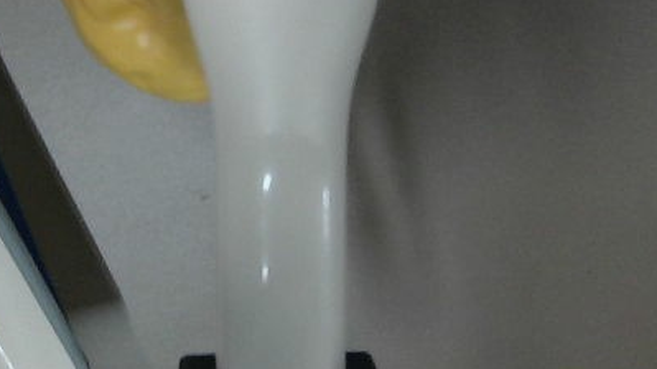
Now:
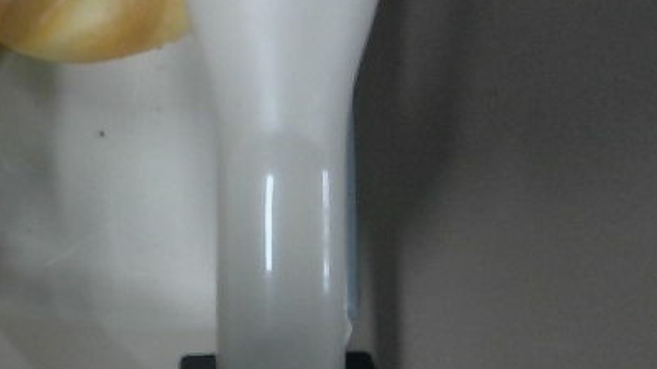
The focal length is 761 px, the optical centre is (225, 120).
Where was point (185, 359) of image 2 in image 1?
on the gripper
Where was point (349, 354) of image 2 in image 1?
on the gripper
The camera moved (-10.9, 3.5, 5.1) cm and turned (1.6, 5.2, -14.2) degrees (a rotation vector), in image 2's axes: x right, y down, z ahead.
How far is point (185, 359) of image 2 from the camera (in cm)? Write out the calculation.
Same point in image 1: it moves with the camera, so can't triangulate
Depth by eye ≈ 15.7 cm
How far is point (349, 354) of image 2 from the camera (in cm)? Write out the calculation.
Same point in image 1: it moves with the camera, so can't triangulate
Depth by eye ≈ 15.4 cm
